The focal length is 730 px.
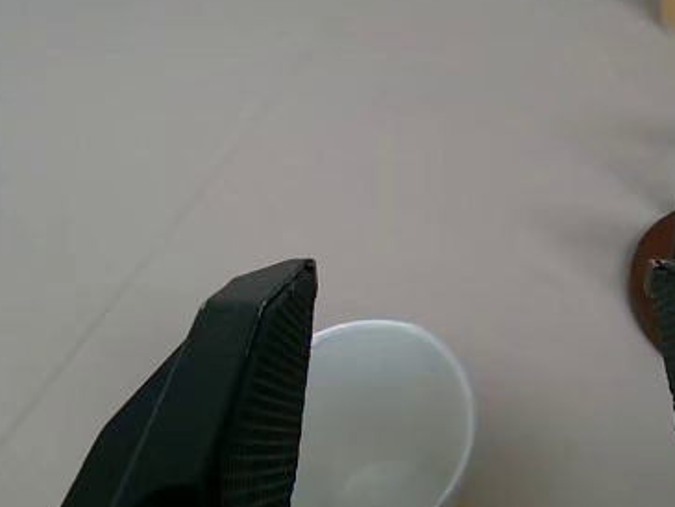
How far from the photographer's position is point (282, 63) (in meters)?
0.48

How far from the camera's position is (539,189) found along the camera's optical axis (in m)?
0.37

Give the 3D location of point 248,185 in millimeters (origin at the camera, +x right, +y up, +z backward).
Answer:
(-49, 38, -413)

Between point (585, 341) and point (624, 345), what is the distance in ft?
0.05

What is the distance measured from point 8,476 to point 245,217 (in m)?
0.16

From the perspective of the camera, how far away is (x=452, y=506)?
204 millimetres

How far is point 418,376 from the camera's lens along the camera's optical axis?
0.22 metres

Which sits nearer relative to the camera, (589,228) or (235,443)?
(235,443)

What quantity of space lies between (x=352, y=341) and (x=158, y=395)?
15.8cm

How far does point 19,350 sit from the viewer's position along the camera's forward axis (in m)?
0.37

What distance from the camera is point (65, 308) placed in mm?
384

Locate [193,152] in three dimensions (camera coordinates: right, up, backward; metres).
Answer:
(-0.085, 0.060, -0.439)

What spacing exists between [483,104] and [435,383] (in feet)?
0.78

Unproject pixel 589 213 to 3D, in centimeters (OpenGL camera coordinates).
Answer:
(12.4, 2.0, -35.0)

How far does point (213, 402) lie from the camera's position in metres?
0.07

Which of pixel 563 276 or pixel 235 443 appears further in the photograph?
pixel 563 276

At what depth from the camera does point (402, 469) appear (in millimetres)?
260

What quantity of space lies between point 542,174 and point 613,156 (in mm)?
38

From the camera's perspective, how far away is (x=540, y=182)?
0.37 m
